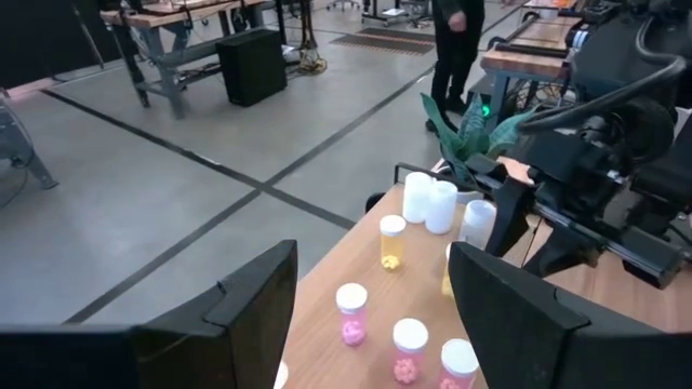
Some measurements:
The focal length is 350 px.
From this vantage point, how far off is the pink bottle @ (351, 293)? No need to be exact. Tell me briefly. Depth: 299 mm.
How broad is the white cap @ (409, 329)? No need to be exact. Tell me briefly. Best guess: 25 mm.
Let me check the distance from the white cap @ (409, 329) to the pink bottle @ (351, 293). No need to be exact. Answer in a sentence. They're about 56 mm apart.
